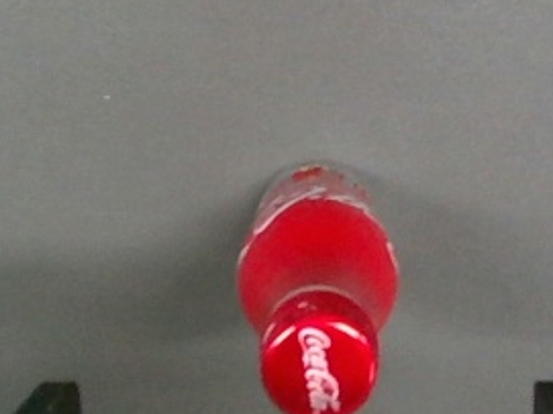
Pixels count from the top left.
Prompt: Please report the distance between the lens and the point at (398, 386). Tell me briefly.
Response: Maybe 371 millimetres.

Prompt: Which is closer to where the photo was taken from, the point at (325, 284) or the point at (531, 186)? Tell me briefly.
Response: I'd say the point at (325, 284).

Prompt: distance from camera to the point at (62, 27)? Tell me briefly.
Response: That's 350 millimetres.

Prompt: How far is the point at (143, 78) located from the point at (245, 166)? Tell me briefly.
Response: About 60 millimetres, straight-line.

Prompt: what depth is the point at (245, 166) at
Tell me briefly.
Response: Close to 356 millimetres.

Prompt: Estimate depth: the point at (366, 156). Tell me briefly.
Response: I'd say 353 millimetres.

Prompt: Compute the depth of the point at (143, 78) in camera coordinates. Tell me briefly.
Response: 352 millimetres from the camera.

